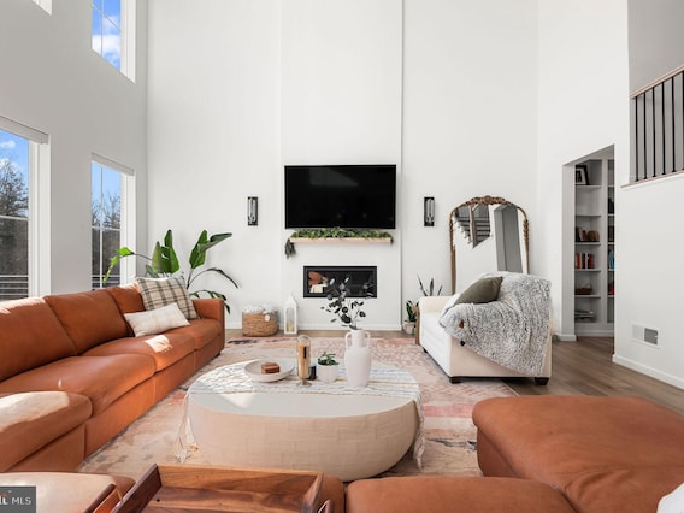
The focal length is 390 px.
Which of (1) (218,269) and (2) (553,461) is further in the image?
(1) (218,269)

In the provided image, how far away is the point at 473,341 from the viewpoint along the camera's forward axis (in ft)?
10.1

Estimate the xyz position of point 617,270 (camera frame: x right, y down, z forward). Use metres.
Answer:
(2.69, 0.13, 3.88)

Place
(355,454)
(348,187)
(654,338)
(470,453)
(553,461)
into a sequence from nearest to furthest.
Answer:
(553,461) → (355,454) → (470,453) → (654,338) → (348,187)

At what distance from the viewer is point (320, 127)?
539 cm

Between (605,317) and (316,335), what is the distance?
12.4 feet

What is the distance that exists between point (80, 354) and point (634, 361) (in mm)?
4528

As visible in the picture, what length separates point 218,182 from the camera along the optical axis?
5.53m

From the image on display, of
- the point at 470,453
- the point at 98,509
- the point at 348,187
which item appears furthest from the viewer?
the point at 348,187

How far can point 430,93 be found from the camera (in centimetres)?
545

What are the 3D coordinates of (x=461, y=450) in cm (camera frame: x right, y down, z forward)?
(63, 102, 207)

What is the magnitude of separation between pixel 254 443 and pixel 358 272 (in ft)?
12.5

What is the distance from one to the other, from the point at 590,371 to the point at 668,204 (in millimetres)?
1559

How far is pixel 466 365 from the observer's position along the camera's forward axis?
3.17m

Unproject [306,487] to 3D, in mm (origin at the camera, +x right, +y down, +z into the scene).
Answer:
(-94, 606, 1037)

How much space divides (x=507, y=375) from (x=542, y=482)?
2.18 m

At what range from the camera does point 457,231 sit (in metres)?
5.39

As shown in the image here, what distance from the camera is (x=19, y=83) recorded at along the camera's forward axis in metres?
3.31

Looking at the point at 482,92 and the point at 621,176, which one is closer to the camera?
the point at 621,176

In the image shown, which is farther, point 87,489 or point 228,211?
point 228,211

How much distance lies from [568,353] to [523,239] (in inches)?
68.3

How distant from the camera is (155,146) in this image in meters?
5.55

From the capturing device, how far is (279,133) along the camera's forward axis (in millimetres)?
5453
